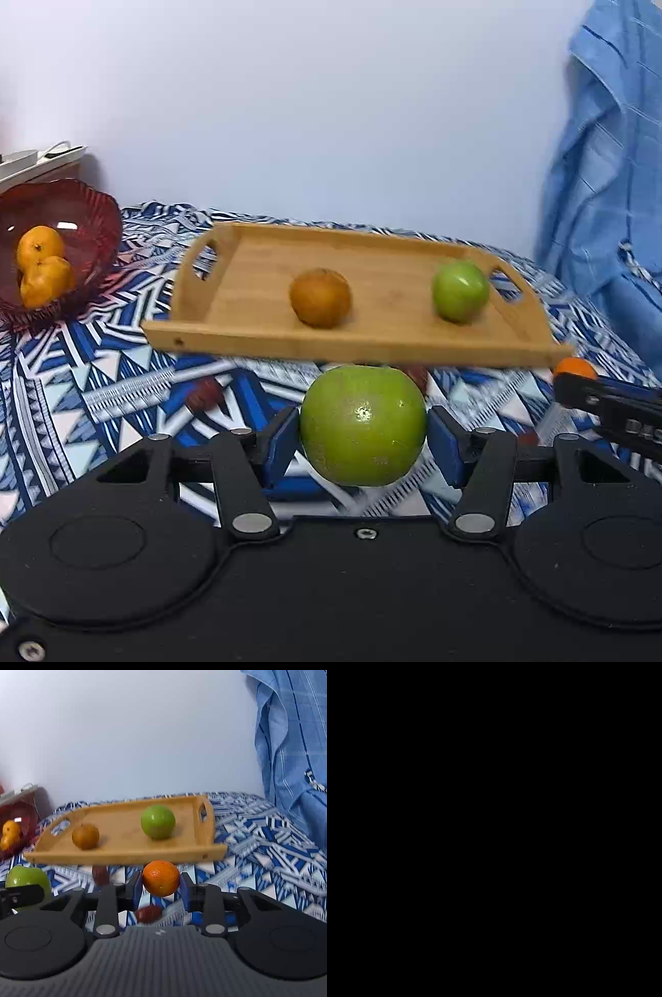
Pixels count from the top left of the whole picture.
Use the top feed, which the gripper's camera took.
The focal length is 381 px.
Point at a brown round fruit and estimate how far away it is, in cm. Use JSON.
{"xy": [321, 297], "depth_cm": 30.3}
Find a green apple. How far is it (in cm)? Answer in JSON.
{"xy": [363, 425], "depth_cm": 13.0}
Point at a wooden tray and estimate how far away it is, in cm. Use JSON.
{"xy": [266, 336], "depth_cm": 27.6}
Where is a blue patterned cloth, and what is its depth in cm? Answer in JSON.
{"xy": [62, 382], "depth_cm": 23.2}
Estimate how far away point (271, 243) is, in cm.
47.4
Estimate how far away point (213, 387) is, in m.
0.24
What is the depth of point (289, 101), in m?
0.58
